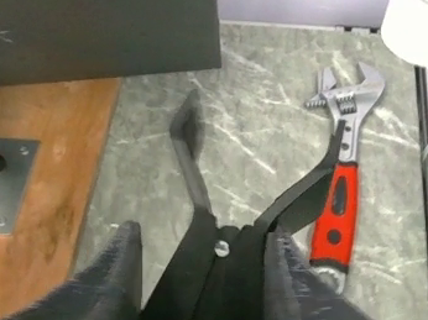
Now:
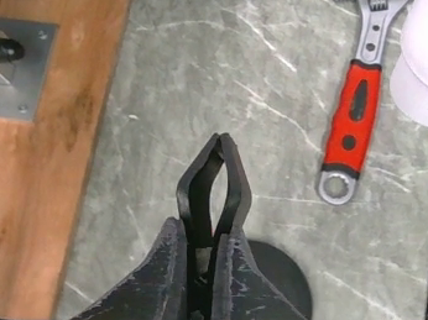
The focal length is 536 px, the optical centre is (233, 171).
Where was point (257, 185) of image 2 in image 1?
hidden
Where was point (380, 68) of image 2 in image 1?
[356, 165]
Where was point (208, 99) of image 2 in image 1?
[190, 204]
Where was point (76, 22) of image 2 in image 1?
[57, 138]
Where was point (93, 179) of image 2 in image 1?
hidden
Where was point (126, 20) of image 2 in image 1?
[107, 134]
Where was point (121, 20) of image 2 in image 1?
[103, 134]
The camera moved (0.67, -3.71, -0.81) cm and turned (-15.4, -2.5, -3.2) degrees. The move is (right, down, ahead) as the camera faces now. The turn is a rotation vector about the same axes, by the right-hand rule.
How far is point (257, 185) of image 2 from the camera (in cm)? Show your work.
Same point in image 1: hidden, so can't triangulate
Depth ≈ 47.2 cm
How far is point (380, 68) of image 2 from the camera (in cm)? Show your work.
Same point in image 1: (356, 165)
Lens distortion: small
With the camera's turn undone = (356, 165) rotated by (15.4, 2.5, 3.2) degrees = (391, 24)
Parallax in y = 24 - 68 = -44 px
Pixels from centre = 24 - 171 = -147 px
Depth = (focal length * move down - pixels from centre * move ahead) / parallax = (536 * (-3.71) - (-147) * (-0.81)) / (-44) = (-1988.56 - 119.07) / (-44) = -2107.63 / (-44) = 47.9 cm
